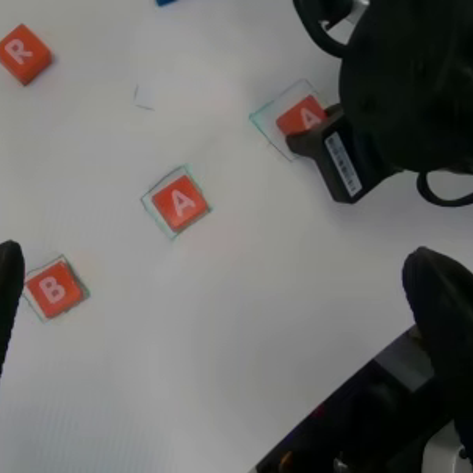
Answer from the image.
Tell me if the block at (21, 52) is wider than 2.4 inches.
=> no
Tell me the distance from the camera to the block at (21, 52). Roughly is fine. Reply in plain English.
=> The distance between the camera and the block at (21, 52) comes out to 14 inches.
